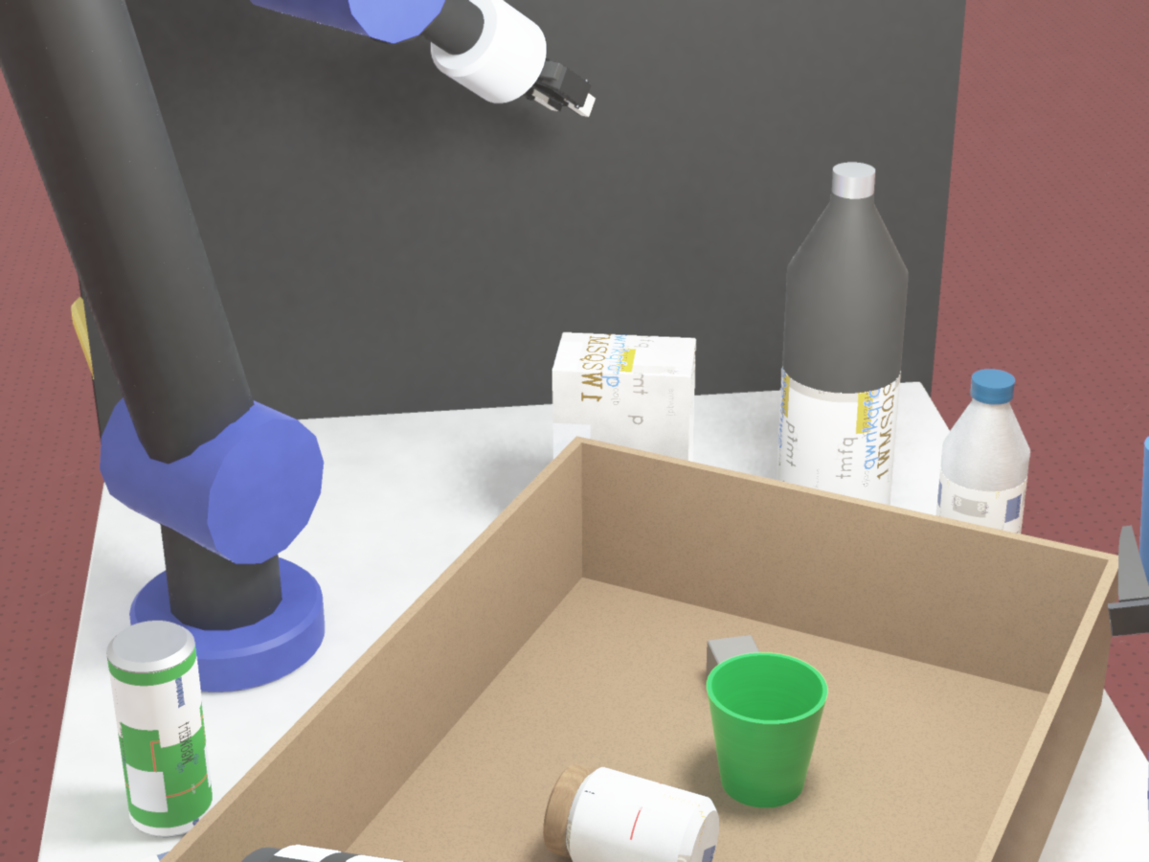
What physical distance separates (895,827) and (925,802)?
33 millimetres

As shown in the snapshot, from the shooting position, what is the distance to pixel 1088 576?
133.0 centimetres

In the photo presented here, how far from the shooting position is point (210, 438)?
1.323 m

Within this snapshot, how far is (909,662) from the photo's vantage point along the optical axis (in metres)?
1.419

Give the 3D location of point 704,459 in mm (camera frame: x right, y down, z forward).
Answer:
(110, 24, 1686)

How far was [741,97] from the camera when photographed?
5.443ft

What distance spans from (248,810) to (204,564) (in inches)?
11.47

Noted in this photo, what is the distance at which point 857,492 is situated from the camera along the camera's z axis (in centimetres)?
149.5

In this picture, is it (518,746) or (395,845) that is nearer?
(395,845)

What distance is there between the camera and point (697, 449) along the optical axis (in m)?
1.700

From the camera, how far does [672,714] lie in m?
1.366

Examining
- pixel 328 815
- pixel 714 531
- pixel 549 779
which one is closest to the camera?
pixel 328 815

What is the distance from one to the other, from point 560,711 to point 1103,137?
332.2cm

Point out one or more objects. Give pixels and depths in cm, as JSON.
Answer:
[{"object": "bottle", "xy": [843, 347], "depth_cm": 143.6}, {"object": "jar", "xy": [627, 819], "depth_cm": 118.6}]

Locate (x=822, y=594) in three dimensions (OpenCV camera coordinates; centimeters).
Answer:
(17.8, 11.7, 143.0)

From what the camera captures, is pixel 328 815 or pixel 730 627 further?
pixel 730 627

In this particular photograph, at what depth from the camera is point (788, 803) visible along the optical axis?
128.2 cm

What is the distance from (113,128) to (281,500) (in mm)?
301
